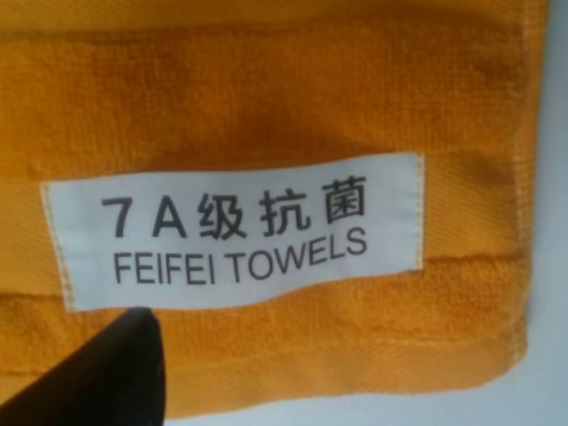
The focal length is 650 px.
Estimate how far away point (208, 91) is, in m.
0.144
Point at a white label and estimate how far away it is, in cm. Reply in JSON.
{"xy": [199, 251], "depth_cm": 14.9}
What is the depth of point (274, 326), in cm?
15.6
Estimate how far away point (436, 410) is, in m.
0.182
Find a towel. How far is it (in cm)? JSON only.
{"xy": [175, 39], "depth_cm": 14.2}
